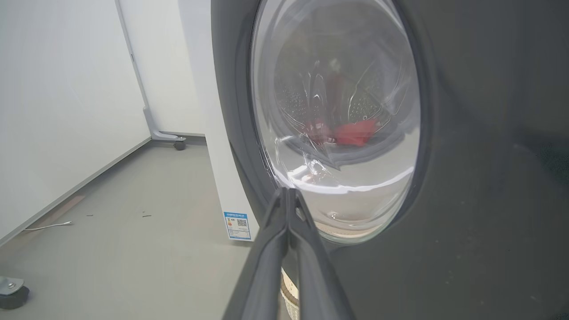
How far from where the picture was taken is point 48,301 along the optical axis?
0.386m

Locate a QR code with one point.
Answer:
(241, 222)

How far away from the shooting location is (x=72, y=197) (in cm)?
59.0

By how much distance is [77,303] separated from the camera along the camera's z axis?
0.396 metres

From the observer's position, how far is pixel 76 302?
398 millimetres

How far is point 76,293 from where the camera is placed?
41.0cm

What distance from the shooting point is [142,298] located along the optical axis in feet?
1.421
